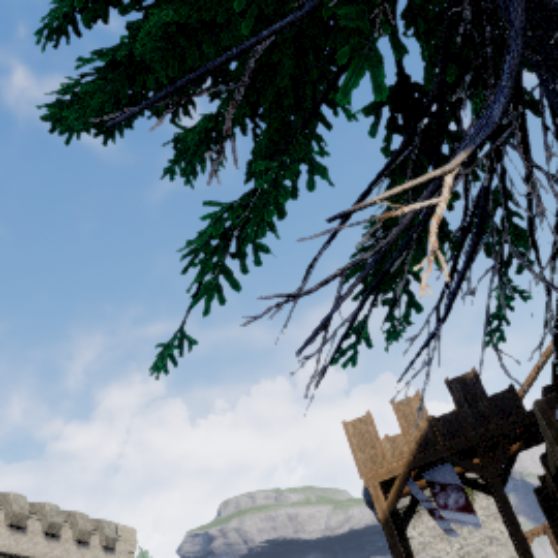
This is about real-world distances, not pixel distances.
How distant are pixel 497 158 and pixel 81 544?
4483cm

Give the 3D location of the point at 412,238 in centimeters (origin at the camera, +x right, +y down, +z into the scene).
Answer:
(63, -17, 302)

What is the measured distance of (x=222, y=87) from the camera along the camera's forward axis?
1.89 m

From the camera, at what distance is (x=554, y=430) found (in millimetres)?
4486

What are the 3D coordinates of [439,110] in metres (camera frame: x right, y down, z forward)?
(0.85, -0.85, 3.43)

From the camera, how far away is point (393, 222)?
13.1 ft

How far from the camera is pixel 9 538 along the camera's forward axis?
1433 inches

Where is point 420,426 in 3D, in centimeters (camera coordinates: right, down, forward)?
(500, 518, 2209)

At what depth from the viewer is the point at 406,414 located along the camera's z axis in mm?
22495

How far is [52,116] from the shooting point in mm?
4215

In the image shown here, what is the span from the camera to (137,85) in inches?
162

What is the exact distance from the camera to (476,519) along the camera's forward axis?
20.2m

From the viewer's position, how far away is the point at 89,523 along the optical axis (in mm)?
42982
